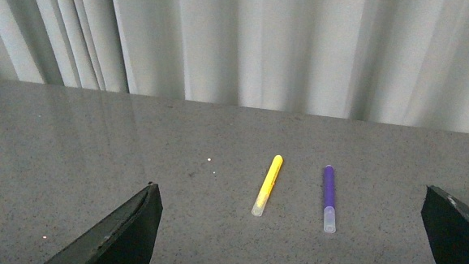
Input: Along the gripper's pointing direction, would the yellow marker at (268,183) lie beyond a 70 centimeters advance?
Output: no
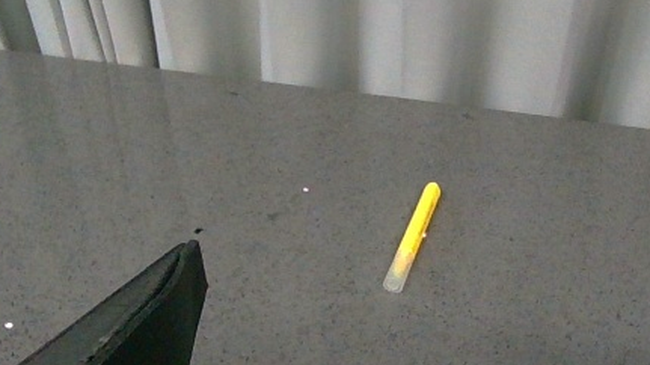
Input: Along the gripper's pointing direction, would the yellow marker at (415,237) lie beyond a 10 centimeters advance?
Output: yes
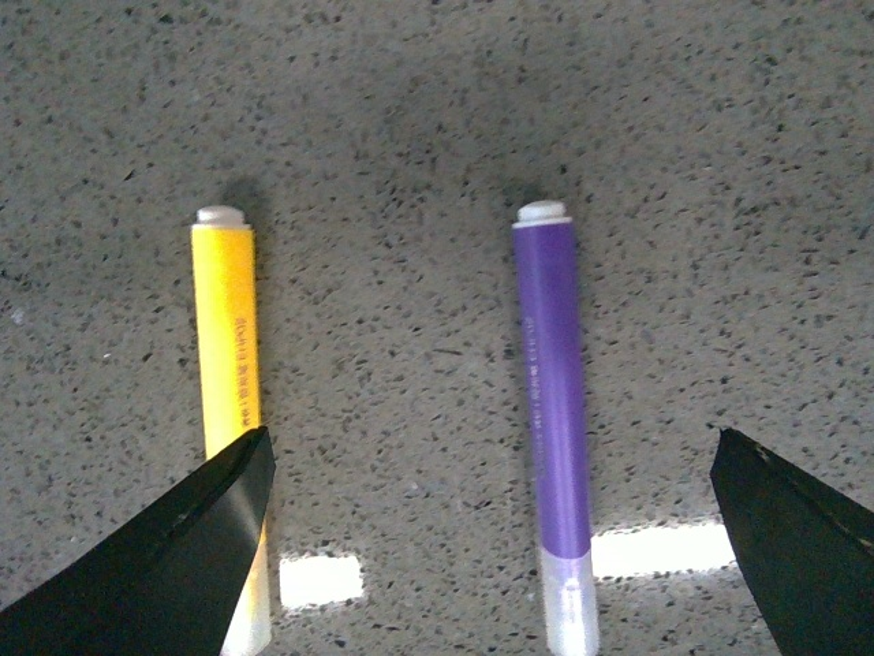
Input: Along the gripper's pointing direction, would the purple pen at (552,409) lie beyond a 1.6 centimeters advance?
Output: yes
